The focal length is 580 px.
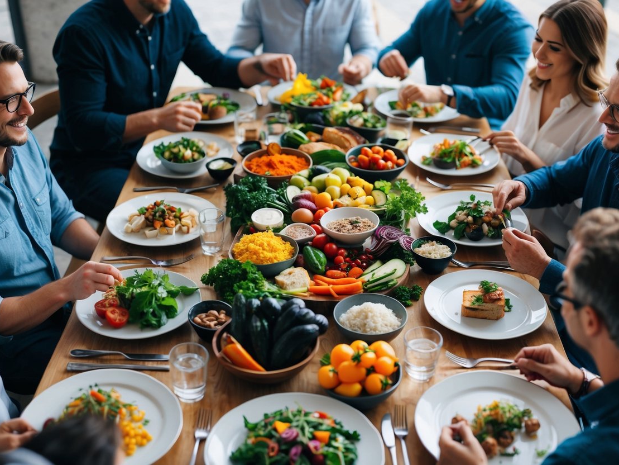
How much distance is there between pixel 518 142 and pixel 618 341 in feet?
6.84

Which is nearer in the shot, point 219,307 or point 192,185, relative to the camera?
point 219,307

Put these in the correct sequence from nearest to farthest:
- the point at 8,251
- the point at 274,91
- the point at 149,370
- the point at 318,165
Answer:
the point at 149,370 < the point at 8,251 < the point at 318,165 < the point at 274,91

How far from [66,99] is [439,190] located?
227 centimetres

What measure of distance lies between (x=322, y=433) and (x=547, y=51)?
258cm

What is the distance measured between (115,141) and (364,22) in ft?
7.76

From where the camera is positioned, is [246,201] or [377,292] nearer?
[377,292]

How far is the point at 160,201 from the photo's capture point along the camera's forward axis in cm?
268

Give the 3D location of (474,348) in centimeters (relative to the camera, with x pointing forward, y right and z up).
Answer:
(202, 58, -41)

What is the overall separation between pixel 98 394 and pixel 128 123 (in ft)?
6.87

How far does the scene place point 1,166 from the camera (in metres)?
2.44

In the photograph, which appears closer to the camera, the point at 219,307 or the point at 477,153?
the point at 219,307

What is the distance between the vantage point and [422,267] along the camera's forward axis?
2.35 metres

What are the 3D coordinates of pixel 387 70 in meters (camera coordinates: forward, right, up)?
(4.36, 0.59, 1.22)

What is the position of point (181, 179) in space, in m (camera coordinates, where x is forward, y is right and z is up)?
(3.11, -0.69, 0.28)

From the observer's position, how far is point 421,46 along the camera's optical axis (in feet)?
15.0

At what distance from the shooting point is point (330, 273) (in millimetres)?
2271

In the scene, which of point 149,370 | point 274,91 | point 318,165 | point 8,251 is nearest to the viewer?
point 149,370

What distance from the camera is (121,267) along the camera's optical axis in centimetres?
240

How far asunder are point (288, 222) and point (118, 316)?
91 centimetres

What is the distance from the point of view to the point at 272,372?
176cm

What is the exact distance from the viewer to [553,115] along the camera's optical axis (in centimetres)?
330

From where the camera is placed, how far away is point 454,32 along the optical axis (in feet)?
13.9
